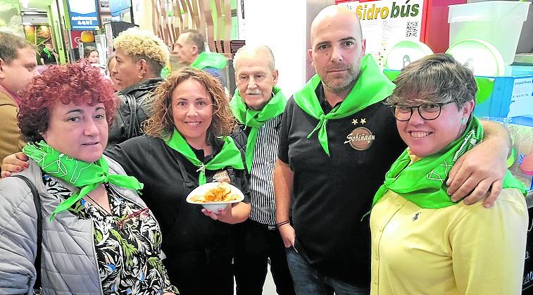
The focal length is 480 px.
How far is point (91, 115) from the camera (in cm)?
129.9
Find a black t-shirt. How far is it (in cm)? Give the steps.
Position in the image: (337, 184)
Opposite edges: (320, 84), (333, 276)
Size in the image = √((333 - 320)² + (276 - 84)²) = 192 px
True size ≈ 59.4 cm
Distance from the camera = focal length · true size / size in the image = 480 · 59.4 / 192 = 148.5 cm
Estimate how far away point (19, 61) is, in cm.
206.5
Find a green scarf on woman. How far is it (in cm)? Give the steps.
Position in the image: (434, 172)
Opposite edges: (374, 196), (508, 171)
Size in the image = √((508 - 374)² + (196 - 171)²) = 136 px
True size ≈ 33.2 cm
Distance from the camera = focal length · true size / size in the image = 480 · 33.2 / 136 = 117.2 cm
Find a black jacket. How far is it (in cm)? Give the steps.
Position in the image: (132, 111)
Opposite edges: (108, 148), (153, 78)
Size in the image = √((153 - 108)² + (148 - 78)²) = 83 px
True size ≈ 33.7 cm
Distance from the camera = focal length · true size / size in the image = 480 · 33.7 / 83 = 194.9 cm
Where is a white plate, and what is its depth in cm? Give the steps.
Position in the image: (214, 204)
Opposite edges: (186, 196), (243, 196)
Size in the image = 243 - 186 = 57 px
True size ≈ 17.5 cm
Distance from the camera = focal length · true size / size in the image = 480 · 17.5 / 57 = 147.4 cm
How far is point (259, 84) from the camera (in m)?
1.85
